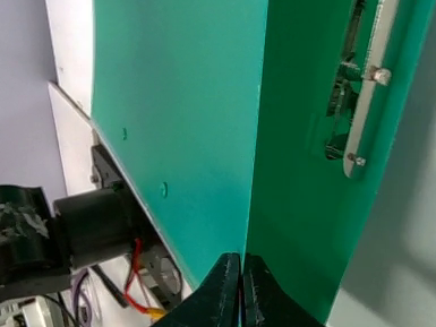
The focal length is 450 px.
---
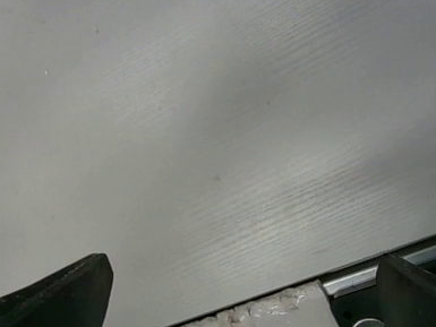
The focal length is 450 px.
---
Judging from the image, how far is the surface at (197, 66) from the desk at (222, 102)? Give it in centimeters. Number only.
2.9
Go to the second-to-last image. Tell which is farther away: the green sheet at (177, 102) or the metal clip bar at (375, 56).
green sheet
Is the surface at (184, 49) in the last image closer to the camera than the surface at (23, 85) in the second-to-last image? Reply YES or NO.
YES
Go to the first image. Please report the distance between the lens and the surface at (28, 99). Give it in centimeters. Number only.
60.1
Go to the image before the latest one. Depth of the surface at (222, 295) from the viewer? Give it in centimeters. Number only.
9.9
